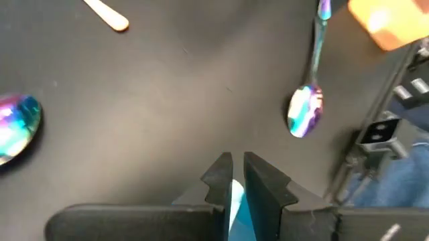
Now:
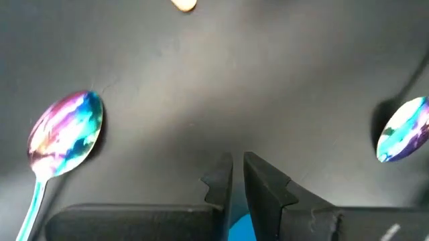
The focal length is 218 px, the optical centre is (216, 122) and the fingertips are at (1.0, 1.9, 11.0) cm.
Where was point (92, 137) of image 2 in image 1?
[20, 145]
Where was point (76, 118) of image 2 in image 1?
[10, 121]
